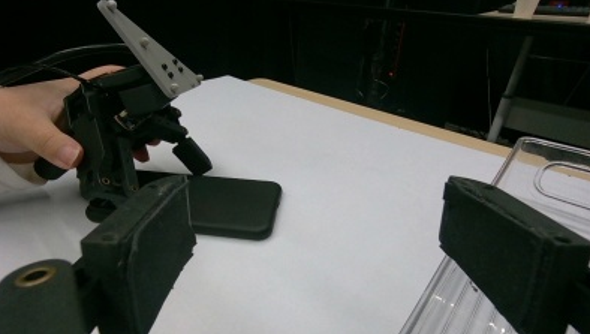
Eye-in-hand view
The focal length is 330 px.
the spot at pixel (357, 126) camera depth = 0.476 meters
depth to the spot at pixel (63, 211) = 0.288 meters
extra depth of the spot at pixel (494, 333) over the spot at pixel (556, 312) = 0.129 meters
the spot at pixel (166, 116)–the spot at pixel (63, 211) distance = 0.127 meters
